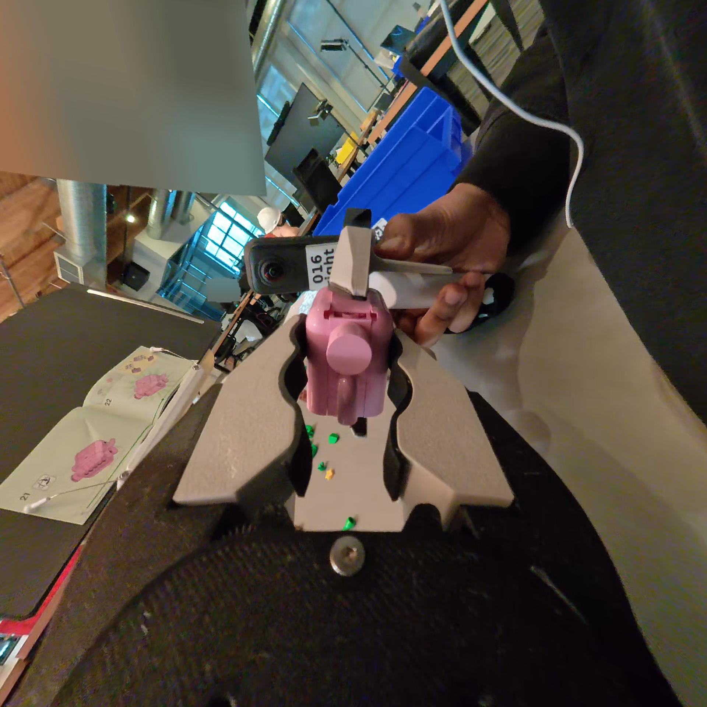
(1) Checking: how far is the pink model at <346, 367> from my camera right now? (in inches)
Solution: Roughly 4.7 in.
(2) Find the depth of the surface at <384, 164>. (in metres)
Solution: Roughly 0.399 m.
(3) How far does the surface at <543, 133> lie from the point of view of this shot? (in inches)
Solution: Roughly 8.8 in.
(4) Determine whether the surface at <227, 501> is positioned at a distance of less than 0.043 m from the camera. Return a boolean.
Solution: False
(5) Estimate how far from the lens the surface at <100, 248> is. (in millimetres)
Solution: Roughly 4144 mm.
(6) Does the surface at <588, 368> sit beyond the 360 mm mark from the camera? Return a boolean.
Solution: False
